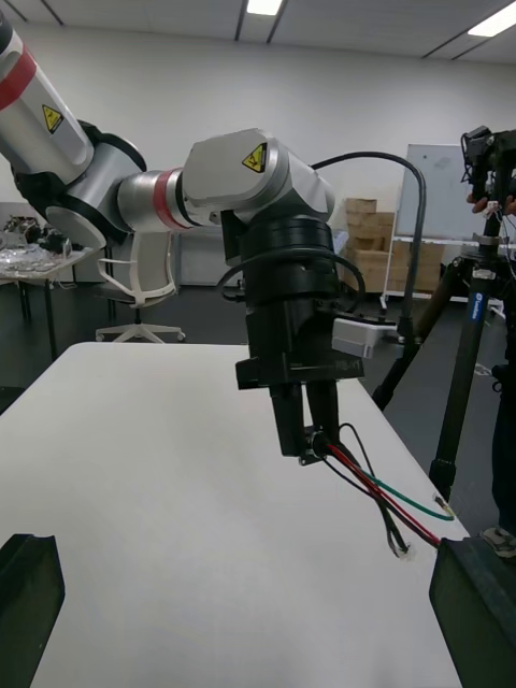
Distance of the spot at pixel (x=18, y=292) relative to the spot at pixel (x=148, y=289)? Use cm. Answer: 214.8 cm
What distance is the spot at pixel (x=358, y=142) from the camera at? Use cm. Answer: 502.8 cm
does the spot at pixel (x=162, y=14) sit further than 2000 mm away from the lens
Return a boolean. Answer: true
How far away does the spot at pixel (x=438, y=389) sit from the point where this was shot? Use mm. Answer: 2984 mm
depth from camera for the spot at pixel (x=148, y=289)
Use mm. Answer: 3065 mm
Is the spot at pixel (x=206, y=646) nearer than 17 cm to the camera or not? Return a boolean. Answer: false
